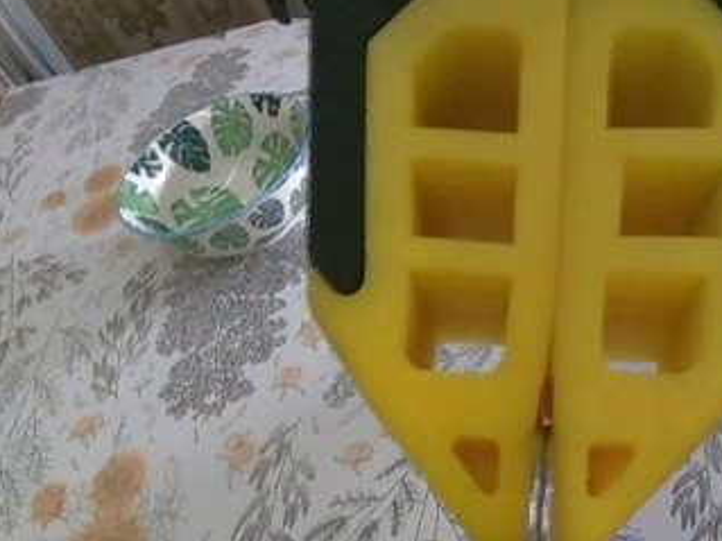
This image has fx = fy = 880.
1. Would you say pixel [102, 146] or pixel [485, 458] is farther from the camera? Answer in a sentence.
Given pixel [102, 146] and pixel [485, 458], the farther one from the lens is pixel [102, 146].
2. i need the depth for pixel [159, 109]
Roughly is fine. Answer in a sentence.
The image puts pixel [159, 109] at a depth of 0.72 m.
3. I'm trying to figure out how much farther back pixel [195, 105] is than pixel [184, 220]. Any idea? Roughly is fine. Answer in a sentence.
The distance from the camera to pixel [195, 105] exceeds that to pixel [184, 220] by 0.14 m.
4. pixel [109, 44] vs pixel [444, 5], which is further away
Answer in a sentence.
When pixel [109, 44] and pixel [444, 5] are compared by camera distance, the farther is pixel [109, 44].
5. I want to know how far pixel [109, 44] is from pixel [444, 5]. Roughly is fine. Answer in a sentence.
Between pixel [109, 44] and pixel [444, 5], the distance is 0.85 m.
